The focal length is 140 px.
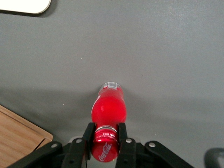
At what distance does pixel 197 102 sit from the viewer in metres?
0.310

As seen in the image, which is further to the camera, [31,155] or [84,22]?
[84,22]

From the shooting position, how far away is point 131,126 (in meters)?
0.322

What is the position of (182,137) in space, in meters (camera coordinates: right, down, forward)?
(0.169, 0.133, 0.329)

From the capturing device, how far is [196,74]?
295mm

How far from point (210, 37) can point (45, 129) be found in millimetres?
422

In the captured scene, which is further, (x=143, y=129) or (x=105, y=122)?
(x=143, y=129)

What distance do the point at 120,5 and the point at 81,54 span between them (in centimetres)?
12.5

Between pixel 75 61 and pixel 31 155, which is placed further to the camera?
pixel 75 61

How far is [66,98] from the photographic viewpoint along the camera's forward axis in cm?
30.5

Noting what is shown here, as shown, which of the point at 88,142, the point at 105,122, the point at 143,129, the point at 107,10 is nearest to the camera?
the point at 88,142

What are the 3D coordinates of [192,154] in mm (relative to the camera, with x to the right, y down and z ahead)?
(200, 177, 340)

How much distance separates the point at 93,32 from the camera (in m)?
0.275

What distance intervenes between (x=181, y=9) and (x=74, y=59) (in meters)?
0.238

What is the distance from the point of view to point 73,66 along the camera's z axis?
290 millimetres

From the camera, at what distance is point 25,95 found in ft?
0.994

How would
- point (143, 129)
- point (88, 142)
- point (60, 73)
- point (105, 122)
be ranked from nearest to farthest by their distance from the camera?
1. point (88, 142)
2. point (105, 122)
3. point (60, 73)
4. point (143, 129)

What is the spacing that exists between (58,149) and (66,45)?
22.7 centimetres

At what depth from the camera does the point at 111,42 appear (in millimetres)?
279

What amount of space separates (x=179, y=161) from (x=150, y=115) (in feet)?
0.784

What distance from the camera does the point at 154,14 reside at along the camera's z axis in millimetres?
268

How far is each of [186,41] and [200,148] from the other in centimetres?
26.7

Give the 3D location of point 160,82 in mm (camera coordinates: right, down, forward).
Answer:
(104, -4, 298)
